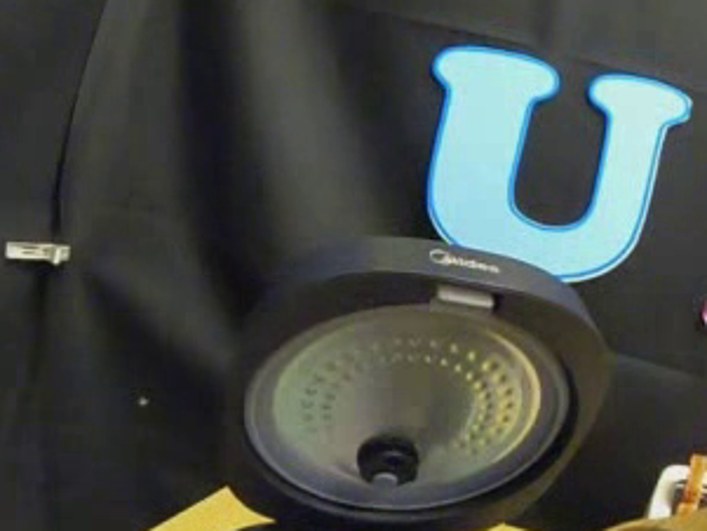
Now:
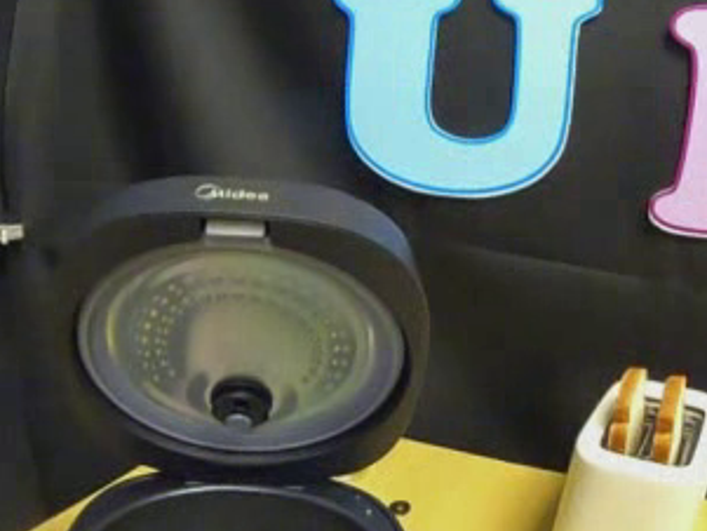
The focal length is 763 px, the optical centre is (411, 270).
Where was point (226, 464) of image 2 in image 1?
[352, 519]
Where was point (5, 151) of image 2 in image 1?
[64, 169]
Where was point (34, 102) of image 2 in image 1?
[102, 122]
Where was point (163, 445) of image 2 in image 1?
[291, 495]
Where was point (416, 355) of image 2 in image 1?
[574, 434]
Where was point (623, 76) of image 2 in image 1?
[699, 182]
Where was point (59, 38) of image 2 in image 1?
[138, 62]
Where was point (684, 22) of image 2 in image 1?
out of view
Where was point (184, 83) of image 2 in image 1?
[266, 128]
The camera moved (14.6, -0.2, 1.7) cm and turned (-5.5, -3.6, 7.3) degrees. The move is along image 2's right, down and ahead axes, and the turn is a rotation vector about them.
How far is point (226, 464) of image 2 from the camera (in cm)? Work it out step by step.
In image 1: (352, 519)
Lens distortion: too large to triangulate
Estimated depth ≈ 49.6 cm
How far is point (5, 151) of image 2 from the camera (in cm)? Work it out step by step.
In image 1: (64, 169)
Lens distortion: too large to triangulate
Estimated depth ≈ 102.5 cm
